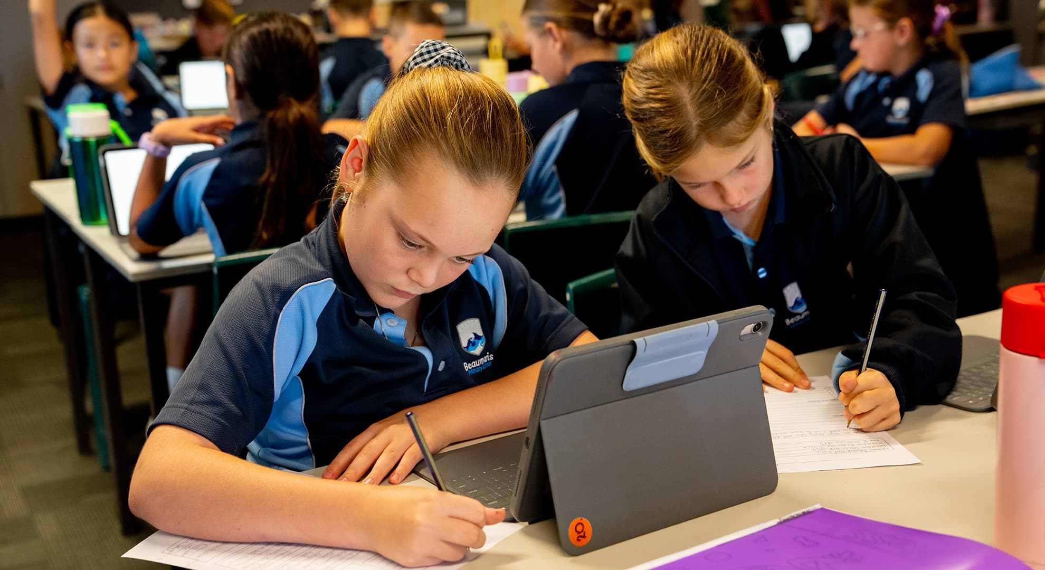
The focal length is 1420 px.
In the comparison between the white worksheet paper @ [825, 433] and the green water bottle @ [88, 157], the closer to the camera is the white worksheet paper.
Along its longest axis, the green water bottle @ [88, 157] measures 0.21 m.
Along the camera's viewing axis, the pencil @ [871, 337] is 1.45 m out.
